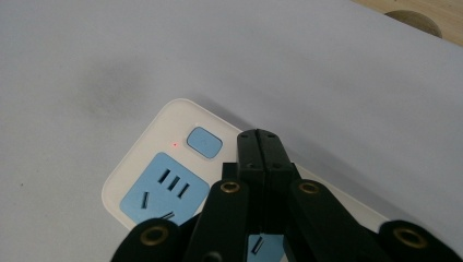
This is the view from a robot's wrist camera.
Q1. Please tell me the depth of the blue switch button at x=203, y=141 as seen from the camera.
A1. 12.0 cm

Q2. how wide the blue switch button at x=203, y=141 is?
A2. 1.0 cm

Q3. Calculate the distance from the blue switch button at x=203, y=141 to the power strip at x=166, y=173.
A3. 2.4 cm

